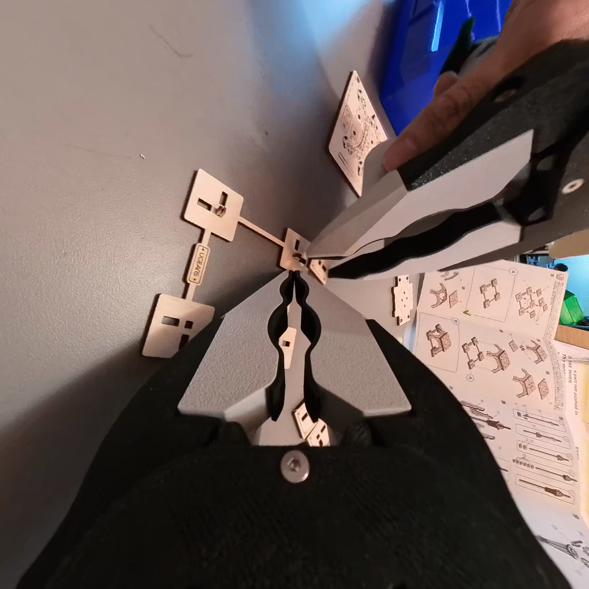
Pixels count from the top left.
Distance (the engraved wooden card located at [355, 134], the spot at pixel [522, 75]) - 0.15 m
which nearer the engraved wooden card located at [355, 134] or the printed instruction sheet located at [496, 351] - the engraved wooden card
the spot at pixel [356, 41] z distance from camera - 0.21 m
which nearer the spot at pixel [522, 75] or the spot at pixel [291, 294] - the spot at pixel [522, 75]
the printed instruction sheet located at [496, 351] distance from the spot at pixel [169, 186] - 0.37 m
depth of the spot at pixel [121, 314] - 0.09 m
